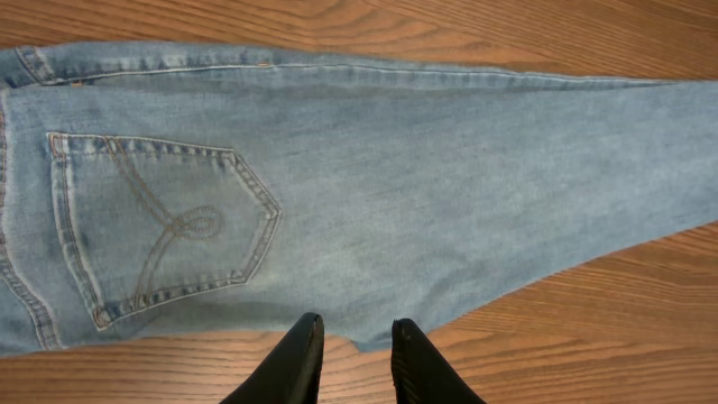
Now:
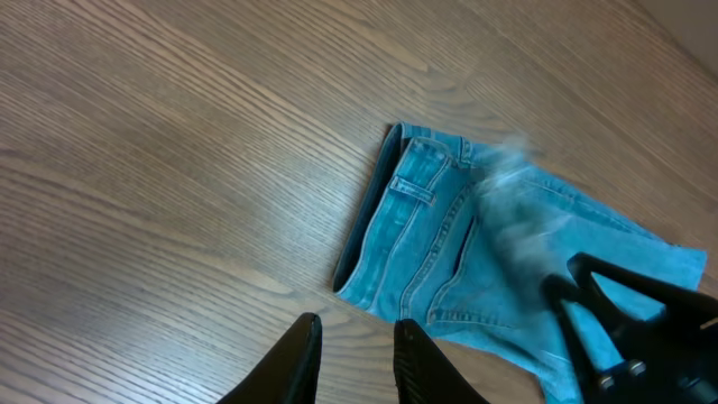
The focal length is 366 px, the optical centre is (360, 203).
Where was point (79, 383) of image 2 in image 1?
out of view
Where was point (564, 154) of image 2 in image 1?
[513, 33]
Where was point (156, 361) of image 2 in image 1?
out of view
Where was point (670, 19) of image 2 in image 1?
out of view
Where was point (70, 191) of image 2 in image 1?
out of view
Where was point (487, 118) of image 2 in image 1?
[398, 24]
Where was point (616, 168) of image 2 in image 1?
[585, 27]
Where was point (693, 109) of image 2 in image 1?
out of view
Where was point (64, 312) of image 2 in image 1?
out of view
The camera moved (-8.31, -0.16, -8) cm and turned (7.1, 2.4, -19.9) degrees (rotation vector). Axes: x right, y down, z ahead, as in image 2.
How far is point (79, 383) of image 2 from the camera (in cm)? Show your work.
Match in image 1: out of view, so can't triangulate
Depth by eye ~ 32.2 cm
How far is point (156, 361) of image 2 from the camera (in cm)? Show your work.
Match in image 1: out of view, so can't triangulate
Depth by eye ~ 33.9 cm
